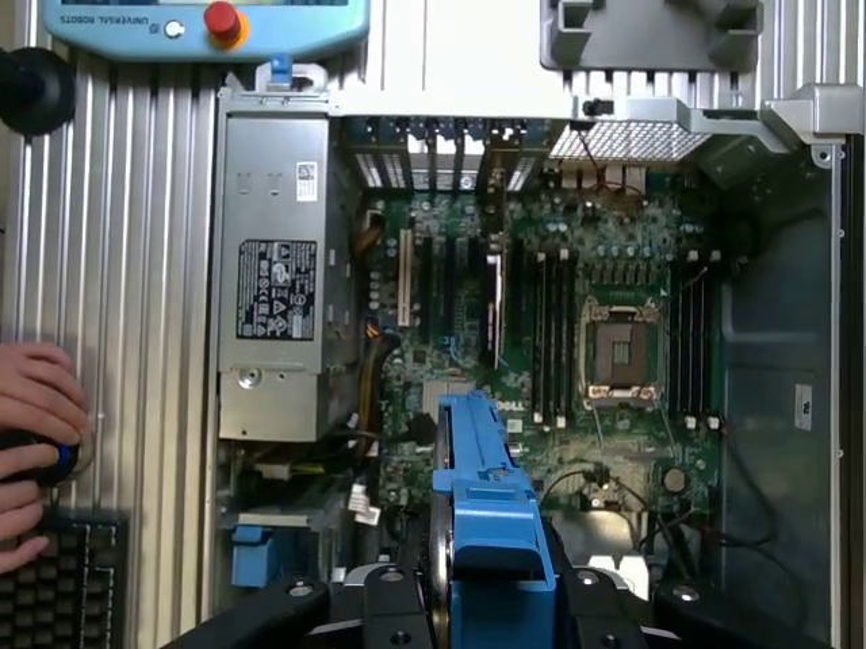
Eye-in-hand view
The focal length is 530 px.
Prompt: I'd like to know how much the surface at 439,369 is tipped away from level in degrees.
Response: ~2°

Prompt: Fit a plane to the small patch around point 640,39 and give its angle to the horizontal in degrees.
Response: ~2°

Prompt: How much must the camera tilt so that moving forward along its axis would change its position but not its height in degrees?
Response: ~88°

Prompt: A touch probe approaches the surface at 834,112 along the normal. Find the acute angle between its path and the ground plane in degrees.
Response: ~87°

